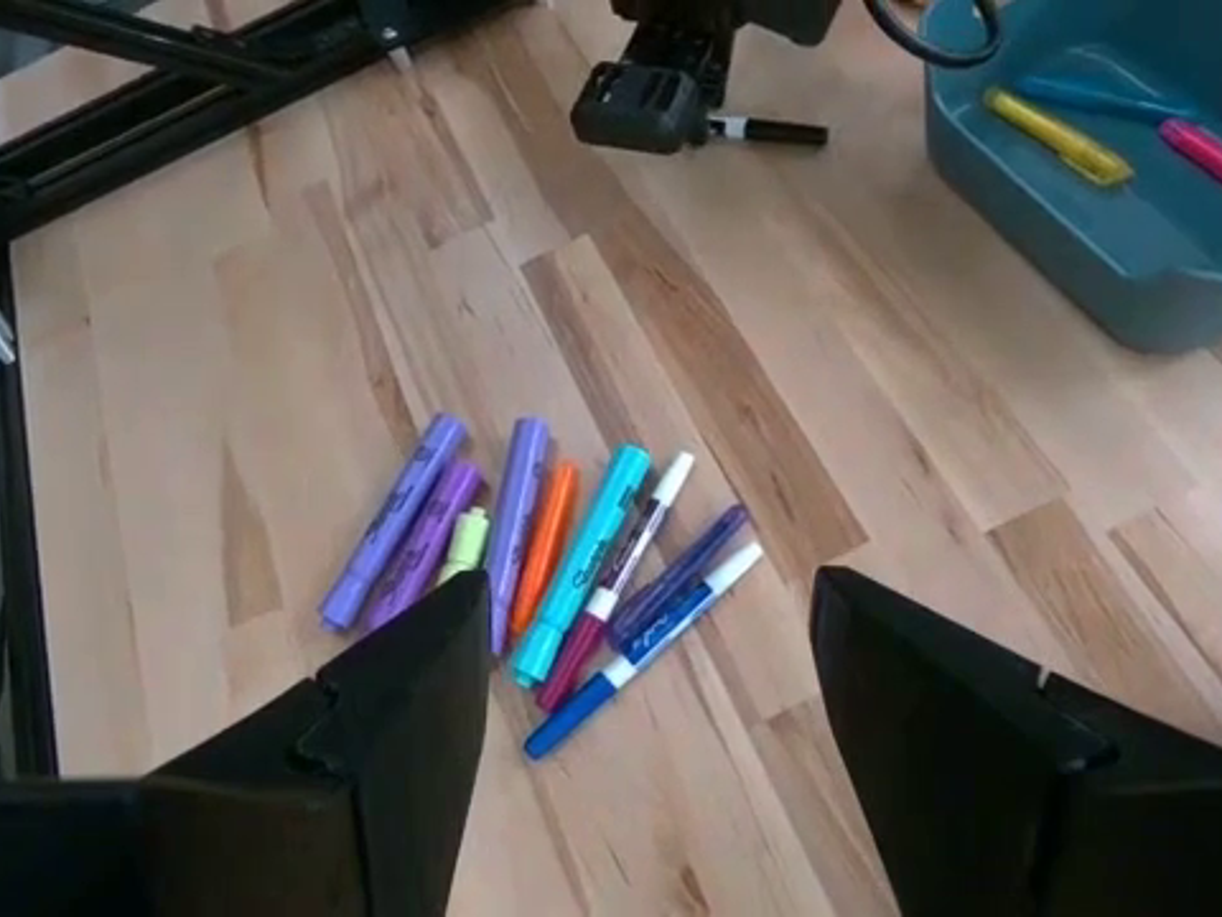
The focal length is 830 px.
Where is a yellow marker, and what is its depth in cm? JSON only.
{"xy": [1103, 166], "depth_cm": 41.3}
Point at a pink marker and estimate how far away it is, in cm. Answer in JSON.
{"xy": [1187, 138], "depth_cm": 41.0}
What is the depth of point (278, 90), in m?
0.570
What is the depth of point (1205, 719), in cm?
31.6
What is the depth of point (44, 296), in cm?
55.4
